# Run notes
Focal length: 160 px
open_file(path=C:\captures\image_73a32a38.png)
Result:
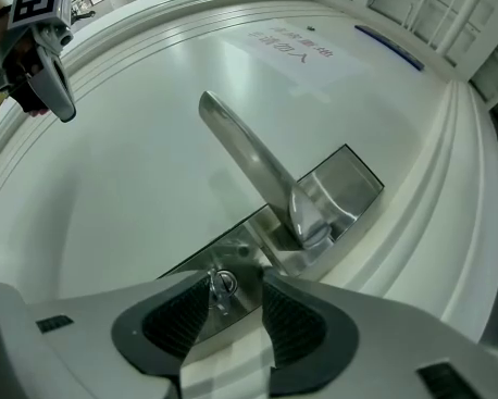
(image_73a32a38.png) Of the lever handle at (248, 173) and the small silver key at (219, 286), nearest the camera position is the lever handle.
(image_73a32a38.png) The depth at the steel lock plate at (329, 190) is 6.5 inches.
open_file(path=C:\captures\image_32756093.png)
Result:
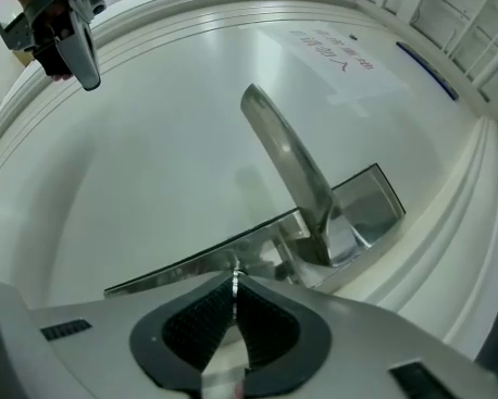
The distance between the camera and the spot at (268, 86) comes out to 8.2 inches.
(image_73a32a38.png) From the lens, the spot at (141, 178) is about 6.7 inches away.
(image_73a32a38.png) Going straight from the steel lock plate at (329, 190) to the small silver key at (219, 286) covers 5.7 inches.
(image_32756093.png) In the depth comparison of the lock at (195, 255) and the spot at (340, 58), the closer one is the lock at (195, 255).
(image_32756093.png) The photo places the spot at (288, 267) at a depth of 5.3 inches.
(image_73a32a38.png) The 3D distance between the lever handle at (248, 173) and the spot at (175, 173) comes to 4.2 inches.
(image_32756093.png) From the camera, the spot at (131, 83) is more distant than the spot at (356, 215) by 2.3 inches.
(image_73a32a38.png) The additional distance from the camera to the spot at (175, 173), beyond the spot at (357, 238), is 0.9 inches.
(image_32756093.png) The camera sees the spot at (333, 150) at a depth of 7.0 inches.
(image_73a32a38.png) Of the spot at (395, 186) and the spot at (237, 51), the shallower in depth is the spot at (395, 186).
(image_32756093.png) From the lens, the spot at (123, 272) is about 5.2 inches away.
